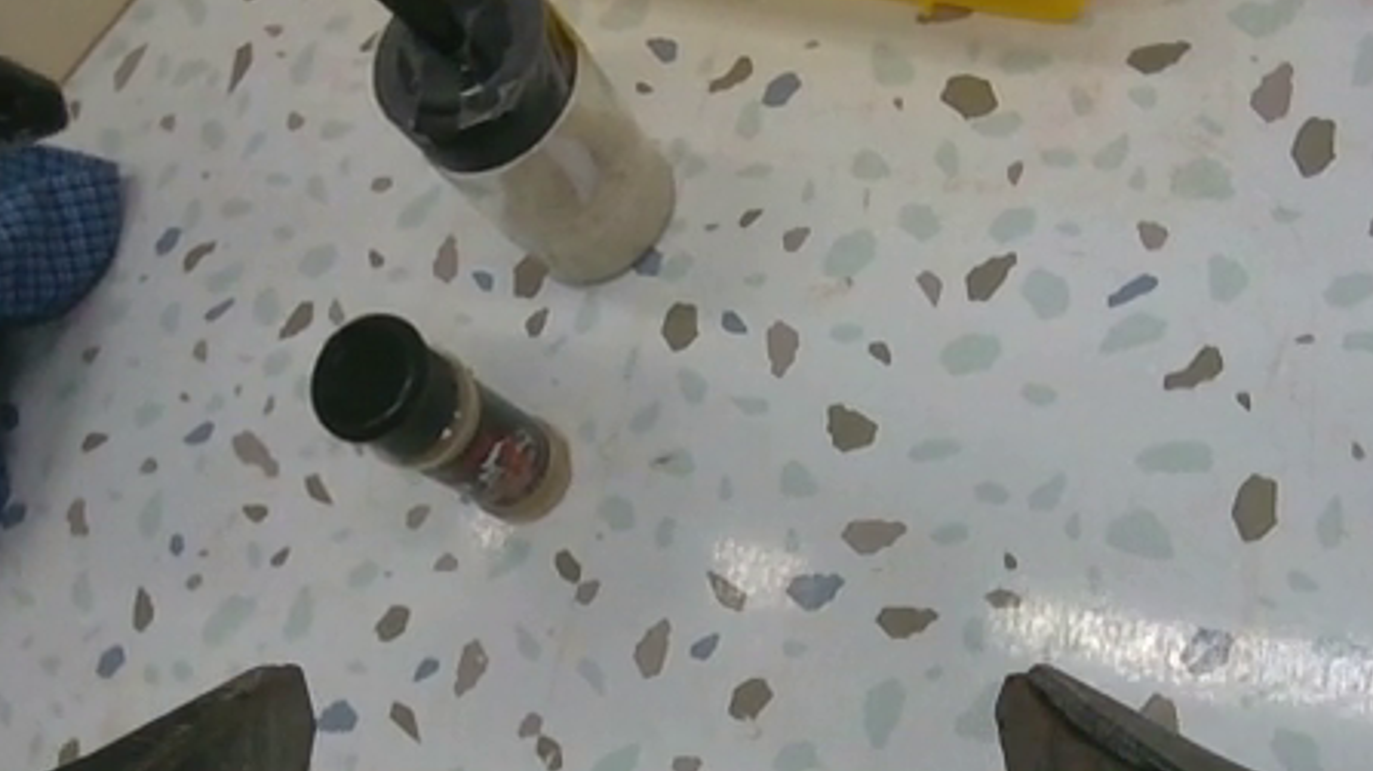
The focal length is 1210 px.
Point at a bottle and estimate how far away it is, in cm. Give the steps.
Position in the image: (489, 78)
Endpoints: (441, 169), (577, 40)
Span in pixels = sqrt((577 - 441)^2 + (169 - 40)^2) = 187 px
Actual span: about 5.9 cm
Distance from the camera = focal length * actual span / span in pixels = 1210 * 5.9 / 187 = 38.2 cm
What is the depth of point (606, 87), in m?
0.40
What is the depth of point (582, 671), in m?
0.43
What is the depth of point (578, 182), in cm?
40.7
